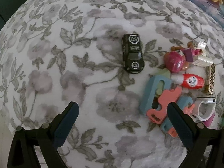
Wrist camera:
1. Hey, how wide's the black toy car seen at (133,53) in cm?
3.3
2. Tell me how long the black toy car seen at (133,53) is, end to end. Measure in cm.
6.8
3. Can you tell how far the black toy car seen at (133,53) is from the camera in cm?
16.8
4. what is distance of the red-and-white bottle seen at (191,82) to the camera
Measure in cm.
16.5
